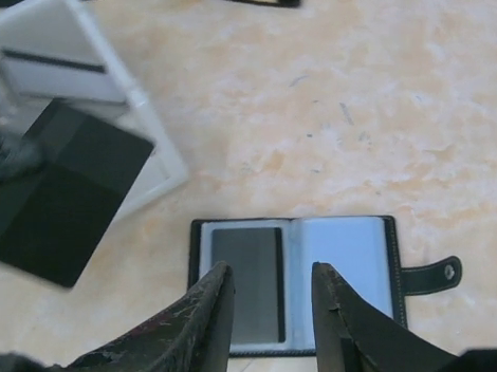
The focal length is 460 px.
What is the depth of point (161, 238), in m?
0.359
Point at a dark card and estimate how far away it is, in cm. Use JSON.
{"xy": [35, 220], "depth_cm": 19.5}
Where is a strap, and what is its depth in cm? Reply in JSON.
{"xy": [434, 278], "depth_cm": 32.6}
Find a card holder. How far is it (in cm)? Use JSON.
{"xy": [272, 247], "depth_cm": 34.1}
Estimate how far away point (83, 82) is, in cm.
37.2
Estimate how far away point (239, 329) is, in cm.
31.9
